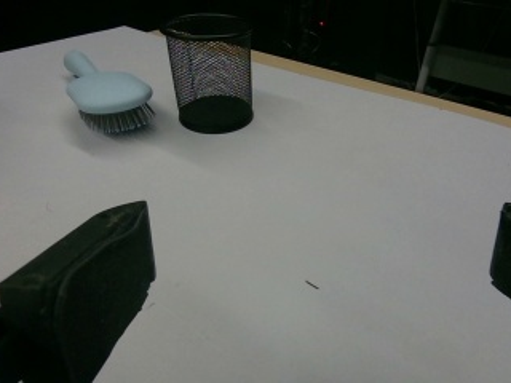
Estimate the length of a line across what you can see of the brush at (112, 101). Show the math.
Real size ≈ 9.2 cm
Endpoints: (70, 83), (150, 119)
Size in the image = √((150 − 70)² + (119 − 83)²) = 88 px
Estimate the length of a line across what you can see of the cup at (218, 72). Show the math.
Real size ≈ 7.5 cm
Endpoints: (172, 74), (249, 72)
Size in the image = √((249 − 172)² + (74 − 72)²) = 77 px
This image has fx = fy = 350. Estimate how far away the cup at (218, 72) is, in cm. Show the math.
Depth = focal length × real size ÷ size in the image = 350 × 7.5 ÷ 77 = 34.1 cm
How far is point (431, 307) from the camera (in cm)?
21.4
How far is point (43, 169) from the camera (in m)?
0.305
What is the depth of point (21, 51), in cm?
52.8
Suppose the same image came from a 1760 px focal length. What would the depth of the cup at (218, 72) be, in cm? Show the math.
Depth = focal length × real size ÷ size in the image = 1760 × 7.5 ÷ 77 = 171.4 cm
